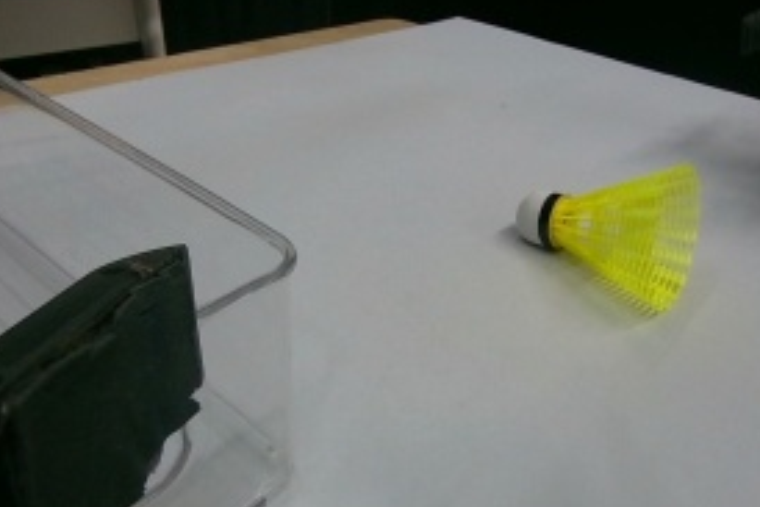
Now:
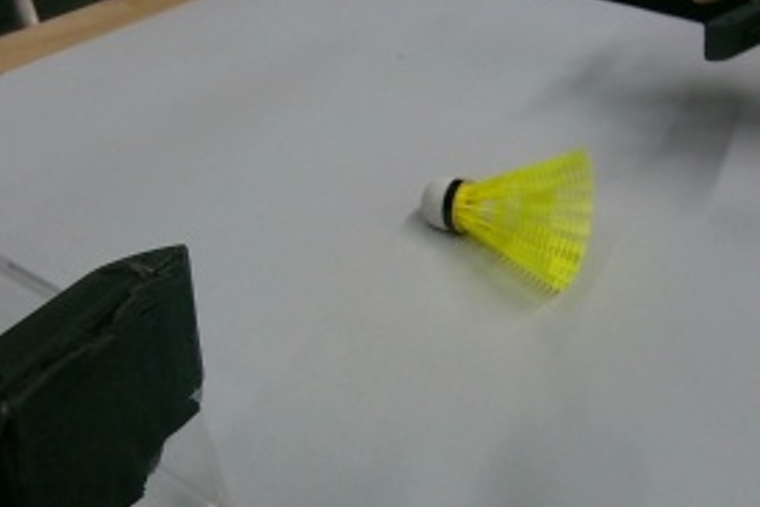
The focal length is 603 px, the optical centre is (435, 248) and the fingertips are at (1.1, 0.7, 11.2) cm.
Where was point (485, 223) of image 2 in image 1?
[582, 235]
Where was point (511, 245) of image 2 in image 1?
[609, 261]
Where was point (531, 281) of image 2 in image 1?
[627, 301]
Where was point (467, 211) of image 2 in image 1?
[564, 223]
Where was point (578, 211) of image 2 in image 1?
[681, 240]
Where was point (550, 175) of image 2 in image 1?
[654, 197]
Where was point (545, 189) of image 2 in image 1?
[647, 212]
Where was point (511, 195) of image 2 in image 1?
[611, 211]
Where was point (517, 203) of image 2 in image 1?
[617, 220]
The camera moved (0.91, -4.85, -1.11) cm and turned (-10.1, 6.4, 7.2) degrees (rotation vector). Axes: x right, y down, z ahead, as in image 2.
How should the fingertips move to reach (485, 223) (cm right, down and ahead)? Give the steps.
Match in image 1: (582, 235)
Lens distortion: small
With the camera's turn undone = (582, 235) rotated by (10.1, -6.4, -7.2) degrees = (505, 114)
Disparity in y = 114 − 223 = -109 px
Pixels from centre = 114 − 248 = -134 px
Depth = (focal length × move down − pixels from centre × move ahead) ÷ disparity = (603 × (-4.85) − (-134) × (-1.11)) ÷ (-109) = (-2924.55 − 148.74) ÷ (-109) = -3073.29 ÷ (-109) = 28.2 cm
Right of the camera = (x − centre x) × depth ÷ focal length = (485 − 435) × 28.2 ÷ 603 = 2.3 cm
Down from the camera = (y − centre y) × depth ÷ focal length = (223 − 248) × 28.2 ÷ 603 = -1.2 cm
Offset = (right, down, depth) − fingertips = (2.3, -1.2, 28.2) − (1.1, 0.7, 11.2) = (1.2, -1.9, 17.0) cm
Between the fingers? no
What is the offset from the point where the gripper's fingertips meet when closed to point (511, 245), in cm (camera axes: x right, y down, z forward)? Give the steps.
Match in image 1: (609, 261)
Lens distortion: small
With the camera's turn undone = (609, 261) rotated by (10.1, -6.4, -7.2) degrees = (534, 138)
Disparity in y = 138 − 245 = -107 px
Pixels from centre = 138 − 248 = -110 px
Depth = (focal length × move down − pixels from centre × move ahead) ÷ disparity = (603 × (-4.85) − (-110) × (-1.11)) ÷ (-107) = (-2924.55 − 122.1) ÷ (-107) = -3046.65 ÷ (-107) = 28.5 cm
Right of the camera = (x − centre x) × depth ÷ focal length = (511 − 435) × 28.5 ÷ 603 = 3.6 cm
Down from the camera = (y − centre y) × depth ÷ focal length = (245 − 248) × 28.5 ÷ 603 = -0.1 cm
Offset = (right, down, depth) − fingertips = (3.6, -0.1, 28.5) − (1.1, 0.7, 11.2) = (2.5, -0.8, 17.3) cm
Between the fingers? no
